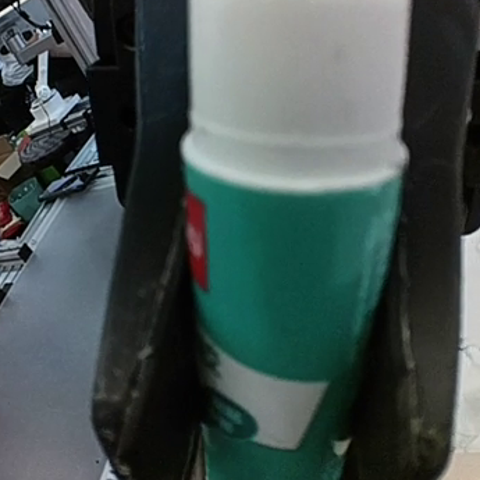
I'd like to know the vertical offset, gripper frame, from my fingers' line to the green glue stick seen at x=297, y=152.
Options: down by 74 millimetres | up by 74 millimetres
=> up by 74 millimetres
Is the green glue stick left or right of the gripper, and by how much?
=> right by 3 millimetres
